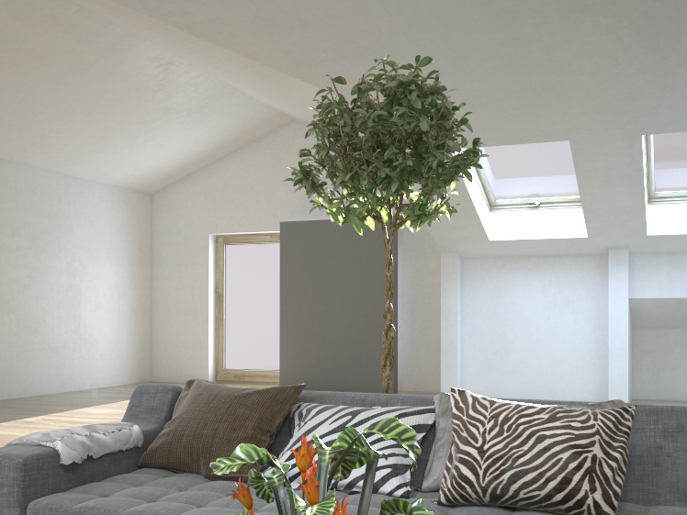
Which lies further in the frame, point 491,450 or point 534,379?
point 534,379

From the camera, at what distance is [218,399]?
2911mm

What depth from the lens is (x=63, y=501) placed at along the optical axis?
2403 mm

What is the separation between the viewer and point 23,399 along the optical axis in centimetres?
935

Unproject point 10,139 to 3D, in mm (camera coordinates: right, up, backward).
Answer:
(-3667, 1297, -9128)

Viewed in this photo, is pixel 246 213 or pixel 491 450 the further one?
pixel 246 213

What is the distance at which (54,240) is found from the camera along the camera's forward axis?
1024cm

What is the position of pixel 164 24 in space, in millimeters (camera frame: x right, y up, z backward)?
(-1389, 1807, -6495)

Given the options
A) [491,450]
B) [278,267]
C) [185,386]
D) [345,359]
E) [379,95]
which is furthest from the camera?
[278,267]

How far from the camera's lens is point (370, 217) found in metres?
3.56

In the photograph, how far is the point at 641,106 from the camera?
6.53m

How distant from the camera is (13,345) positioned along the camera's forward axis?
952cm

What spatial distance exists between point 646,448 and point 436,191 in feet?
4.11

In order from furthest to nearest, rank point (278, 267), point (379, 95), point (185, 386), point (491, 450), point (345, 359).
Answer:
point (278, 267) > point (345, 359) > point (379, 95) > point (185, 386) > point (491, 450)

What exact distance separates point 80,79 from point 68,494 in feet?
22.2

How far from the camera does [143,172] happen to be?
11296 millimetres

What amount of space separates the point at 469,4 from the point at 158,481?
4.24 m

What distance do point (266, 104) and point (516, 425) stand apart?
8.75 metres

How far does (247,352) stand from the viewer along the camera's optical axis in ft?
38.3

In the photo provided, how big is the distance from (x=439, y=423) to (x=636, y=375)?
7556mm

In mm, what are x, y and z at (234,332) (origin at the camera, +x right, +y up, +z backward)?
(-1575, -1094, -11767)

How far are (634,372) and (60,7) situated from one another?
7.21 m

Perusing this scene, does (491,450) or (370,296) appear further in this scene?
(370,296)
